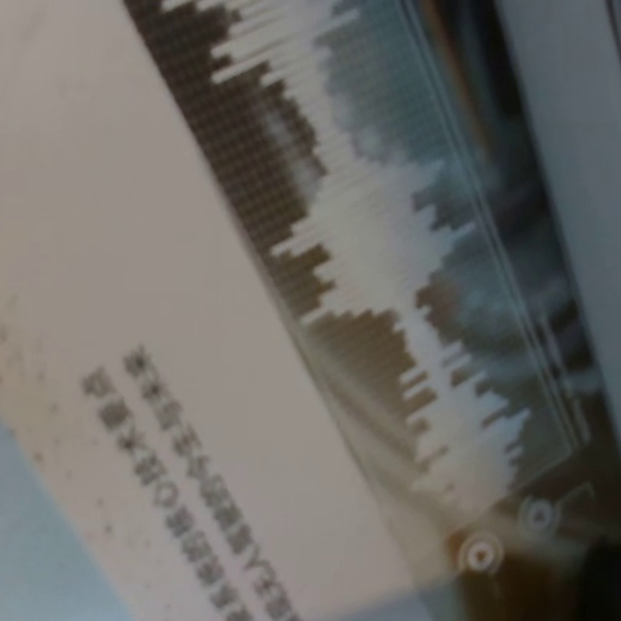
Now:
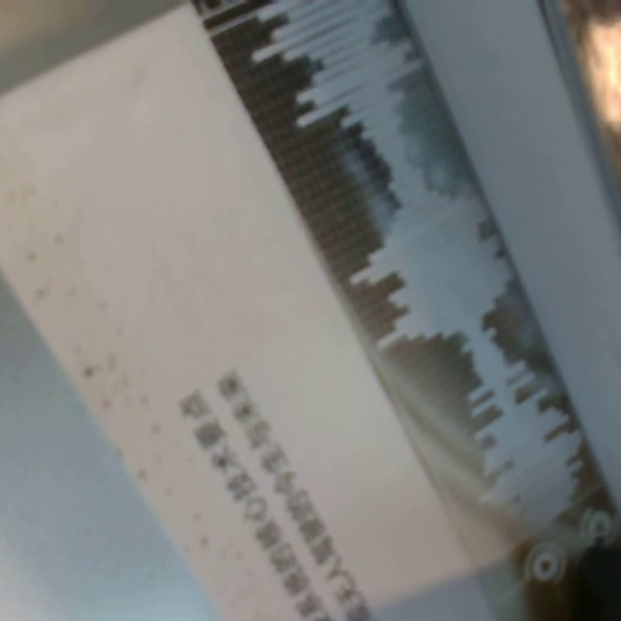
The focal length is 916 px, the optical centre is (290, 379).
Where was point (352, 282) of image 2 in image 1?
[273, 253]
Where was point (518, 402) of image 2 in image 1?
[453, 385]
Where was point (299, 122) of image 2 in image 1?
[213, 78]
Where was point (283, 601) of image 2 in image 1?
[196, 593]
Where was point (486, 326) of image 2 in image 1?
[420, 303]
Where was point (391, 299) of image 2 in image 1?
[316, 272]
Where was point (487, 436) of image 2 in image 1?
[420, 420]
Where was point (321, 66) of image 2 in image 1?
[239, 17]
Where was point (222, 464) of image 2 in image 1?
[129, 447]
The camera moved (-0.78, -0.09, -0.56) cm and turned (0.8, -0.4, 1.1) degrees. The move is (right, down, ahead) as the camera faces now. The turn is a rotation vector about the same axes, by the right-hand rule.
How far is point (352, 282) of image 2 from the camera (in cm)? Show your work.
In image 1: (273, 253)
Lens distortion: small
Without the rotation = (273, 253) rotated by (-0.8, 0.4, -1.1) degrees = (277, 266)
Parallax in x = 277 − 352 = -75 px
Pixels from centre = 277 − 290 = -13 px
Depth = (focal length × move right − pixels from centre × move ahead) / parallax = (916 × (-0.78) − (-13) × (-0.56)) / (-75) = (-714.48 − 7.28) / (-75) = -721.76 / (-75) = 9.6 cm
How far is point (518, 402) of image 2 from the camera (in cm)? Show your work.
In image 1: (453, 385)
Lens distortion: small
Without the rotation = (453, 385) rotated by (-0.8, 0.4, -1.1) degrees = (460, 395)
Parallax in x = 460 − 518 = -58 px
Pixels from centre = 460 − 290 = 170 px
Depth = (focal length × move right − pixels from centre × move ahead) / parallax = (916 × (-0.78) − 170 × (-0.56)) / (-58) = (-714.48 − (-95.2)) / (-58) = -619.28 / (-58) = 10.7 cm
